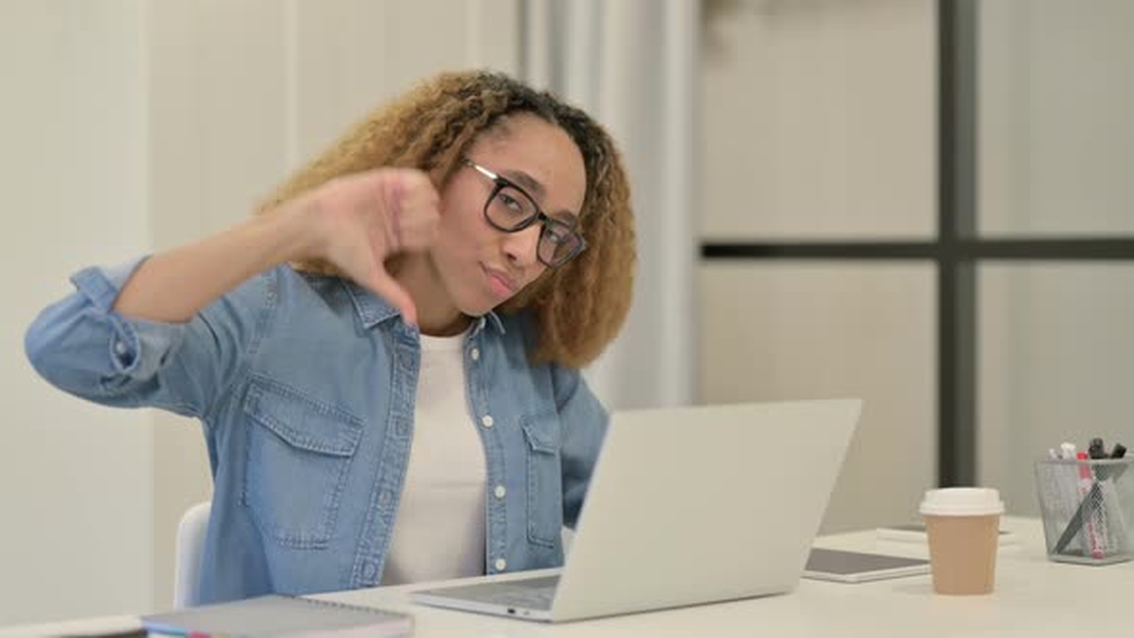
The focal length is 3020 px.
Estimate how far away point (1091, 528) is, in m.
3.476
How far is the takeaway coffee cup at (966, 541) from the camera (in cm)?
321.3
